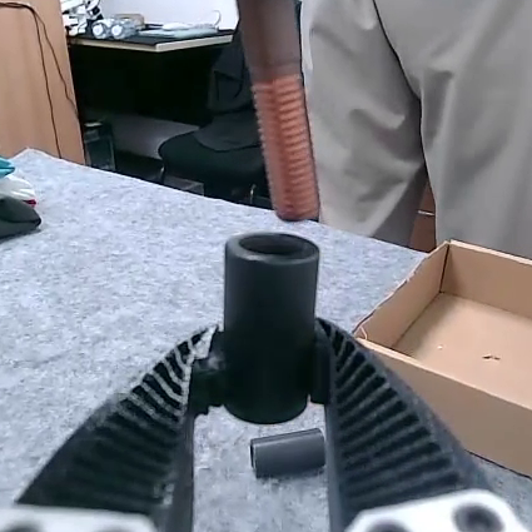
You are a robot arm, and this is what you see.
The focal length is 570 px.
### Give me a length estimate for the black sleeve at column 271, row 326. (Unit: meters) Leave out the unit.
0.042

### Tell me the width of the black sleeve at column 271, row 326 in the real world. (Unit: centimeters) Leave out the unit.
2.0

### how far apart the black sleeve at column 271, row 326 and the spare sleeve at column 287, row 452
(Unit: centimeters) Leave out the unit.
15.8

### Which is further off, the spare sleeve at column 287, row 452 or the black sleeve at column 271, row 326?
spare sleeve

